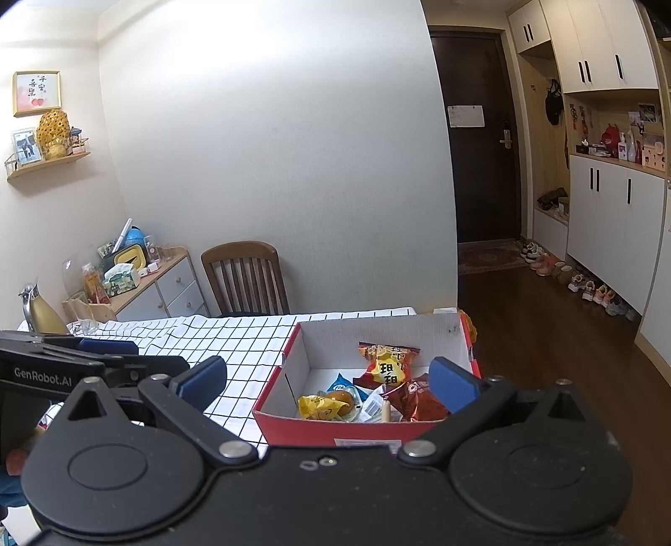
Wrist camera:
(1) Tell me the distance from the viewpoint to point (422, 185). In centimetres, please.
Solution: Estimated at 123.1 cm.
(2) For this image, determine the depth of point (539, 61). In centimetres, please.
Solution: Looks like 180.3 cm.
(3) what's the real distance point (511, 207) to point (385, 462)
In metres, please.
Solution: Around 3.277 m, point to point.
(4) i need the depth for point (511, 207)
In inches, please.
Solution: It's roughly 104.8 in from the lens.
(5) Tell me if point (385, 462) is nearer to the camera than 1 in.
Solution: nope
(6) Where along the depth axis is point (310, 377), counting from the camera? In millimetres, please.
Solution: Somewhere near 558 mm.
